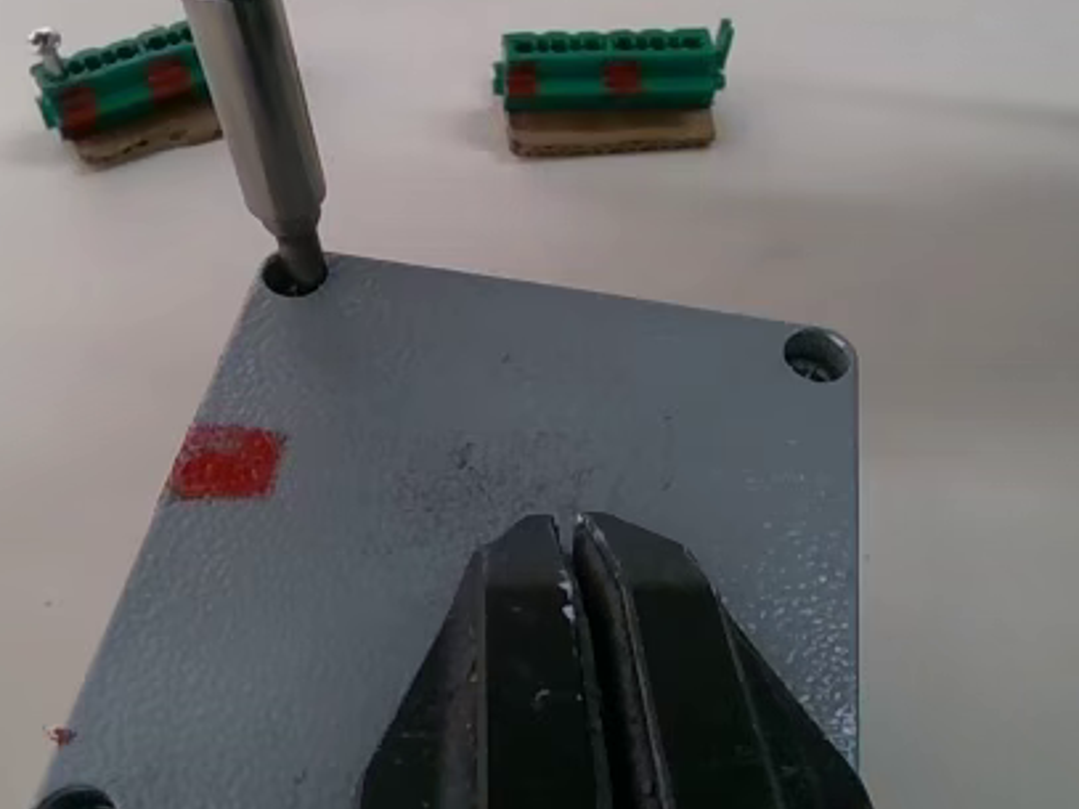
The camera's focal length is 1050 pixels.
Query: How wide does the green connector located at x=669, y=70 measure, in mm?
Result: Around 14 mm.
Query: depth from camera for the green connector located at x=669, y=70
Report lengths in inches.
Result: Around 7.9 in.
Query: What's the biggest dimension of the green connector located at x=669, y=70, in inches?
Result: Around 1.8 in.
